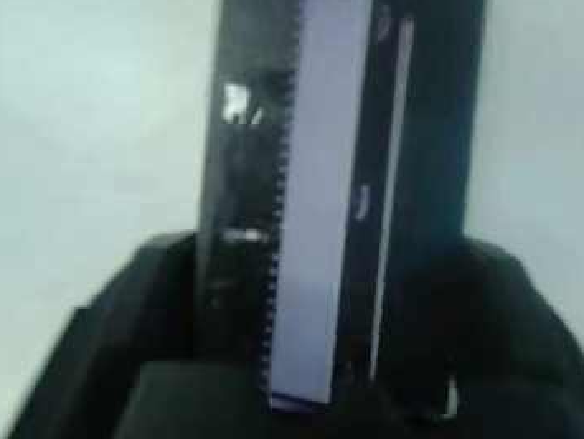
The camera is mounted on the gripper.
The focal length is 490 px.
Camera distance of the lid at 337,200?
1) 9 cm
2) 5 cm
1

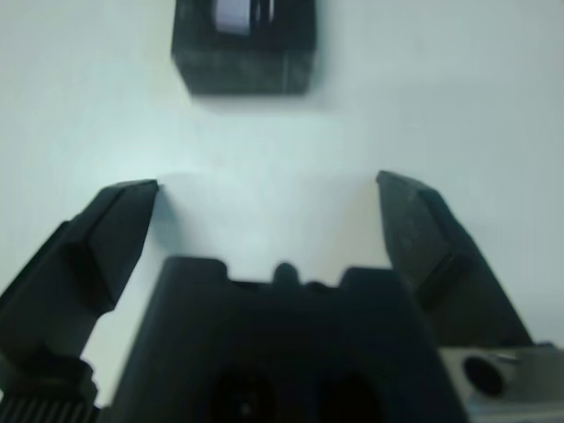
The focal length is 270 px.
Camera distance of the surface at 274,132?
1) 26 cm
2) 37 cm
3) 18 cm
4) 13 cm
4

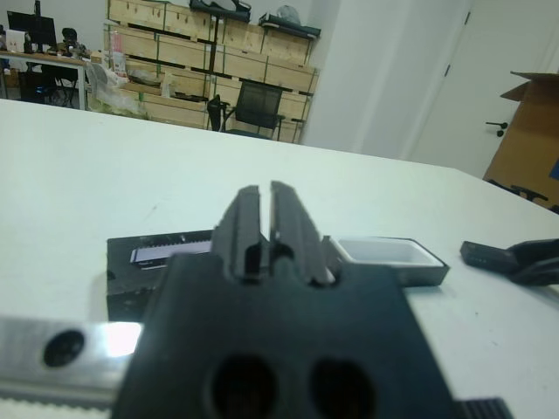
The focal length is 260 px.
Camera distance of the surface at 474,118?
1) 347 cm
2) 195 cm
2

